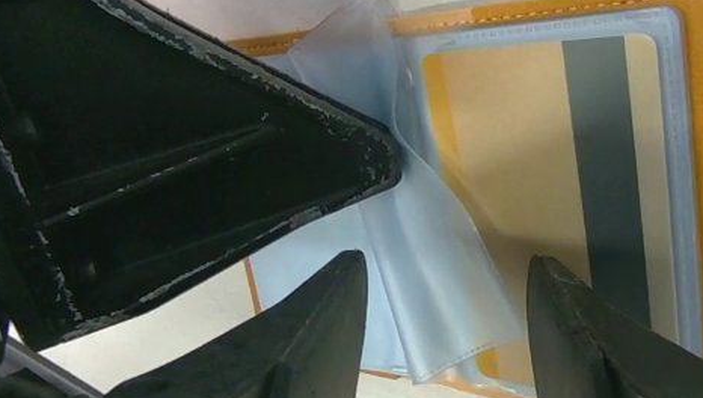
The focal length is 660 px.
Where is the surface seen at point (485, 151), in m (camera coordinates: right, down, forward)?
(0.032, -0.011, 0.155)

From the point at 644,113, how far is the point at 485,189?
44 mm

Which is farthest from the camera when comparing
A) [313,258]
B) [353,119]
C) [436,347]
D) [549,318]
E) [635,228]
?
[313,258]

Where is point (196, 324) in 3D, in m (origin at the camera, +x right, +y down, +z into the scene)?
(-0.060, 0.050, 0.277)

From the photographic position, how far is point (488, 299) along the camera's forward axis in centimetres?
16.4

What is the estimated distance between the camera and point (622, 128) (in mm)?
130

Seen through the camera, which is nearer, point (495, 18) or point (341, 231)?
point (495, 18)

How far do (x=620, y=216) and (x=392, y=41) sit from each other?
7.0 centimetres

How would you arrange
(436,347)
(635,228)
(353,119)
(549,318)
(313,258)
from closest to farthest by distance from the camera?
(549,318), (635,228), (353,119), (436,347), (313,258)

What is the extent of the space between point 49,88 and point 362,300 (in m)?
0.072

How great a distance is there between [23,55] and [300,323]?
68 millimetres

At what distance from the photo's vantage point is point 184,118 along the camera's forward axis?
139 mm

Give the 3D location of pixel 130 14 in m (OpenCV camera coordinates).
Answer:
(-0.039, -0.033, 0.124)

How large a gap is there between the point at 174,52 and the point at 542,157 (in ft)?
0.264

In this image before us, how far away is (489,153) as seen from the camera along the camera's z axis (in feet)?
0.507

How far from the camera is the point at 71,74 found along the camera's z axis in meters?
0.127

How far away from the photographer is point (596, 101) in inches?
5.21

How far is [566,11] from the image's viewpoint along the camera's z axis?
5.19 inches

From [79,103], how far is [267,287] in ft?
0.373

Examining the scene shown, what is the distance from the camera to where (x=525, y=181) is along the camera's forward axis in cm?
15.0

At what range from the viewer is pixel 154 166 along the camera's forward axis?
138 millimetres

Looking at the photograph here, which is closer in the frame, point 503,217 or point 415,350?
point 503,217
